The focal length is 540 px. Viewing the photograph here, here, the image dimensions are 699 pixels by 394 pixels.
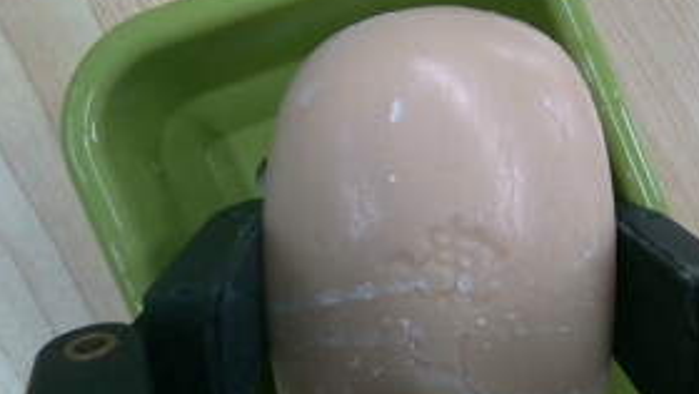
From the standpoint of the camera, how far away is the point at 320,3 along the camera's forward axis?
102mm

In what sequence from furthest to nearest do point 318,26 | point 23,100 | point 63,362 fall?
1. point 23,100
2. point 318,26
3. point 63,362

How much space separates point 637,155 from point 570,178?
0.014m

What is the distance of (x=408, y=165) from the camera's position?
0.075 metres

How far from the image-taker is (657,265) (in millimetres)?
72

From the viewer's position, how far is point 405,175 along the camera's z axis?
0.246ft

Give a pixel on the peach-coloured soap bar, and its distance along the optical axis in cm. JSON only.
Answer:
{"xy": [438, 260], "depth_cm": 7.4}

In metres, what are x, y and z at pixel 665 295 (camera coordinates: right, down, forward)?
(0.044, 0.014, 0.071)

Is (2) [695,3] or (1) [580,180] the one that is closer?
(1) [580,180]

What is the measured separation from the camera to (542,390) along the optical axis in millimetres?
76

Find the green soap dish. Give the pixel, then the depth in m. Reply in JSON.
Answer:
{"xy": [161, 83], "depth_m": 0.101}

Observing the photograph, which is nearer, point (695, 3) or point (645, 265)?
point (645, 265)

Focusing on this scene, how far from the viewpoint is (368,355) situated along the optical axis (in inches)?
3.04

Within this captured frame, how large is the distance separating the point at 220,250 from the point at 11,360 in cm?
7.6

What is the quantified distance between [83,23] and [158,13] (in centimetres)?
4.7

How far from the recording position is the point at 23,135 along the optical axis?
5.02 inches

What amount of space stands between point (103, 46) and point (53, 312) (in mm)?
64

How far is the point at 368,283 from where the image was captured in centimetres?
7.7

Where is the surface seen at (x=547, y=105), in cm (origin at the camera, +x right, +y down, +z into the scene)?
(2.9, -1.3, 7.7)
